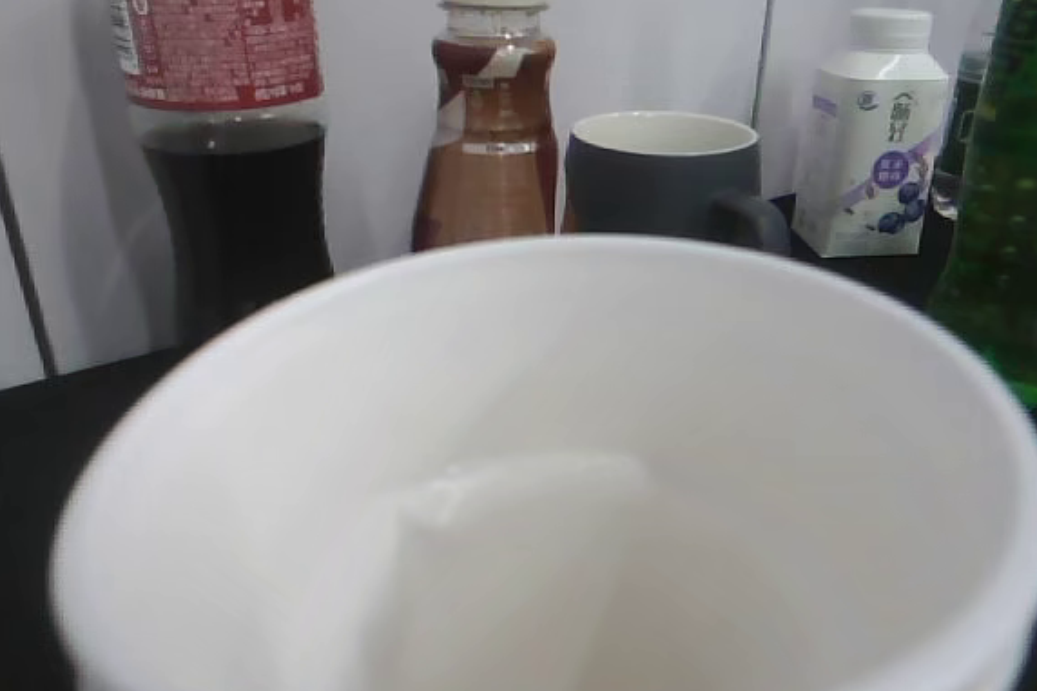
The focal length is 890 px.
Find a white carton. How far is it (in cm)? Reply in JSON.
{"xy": [865, 138], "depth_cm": 42.8}
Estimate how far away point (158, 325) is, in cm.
35.0
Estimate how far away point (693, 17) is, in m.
0.45
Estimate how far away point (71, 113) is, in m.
0.30
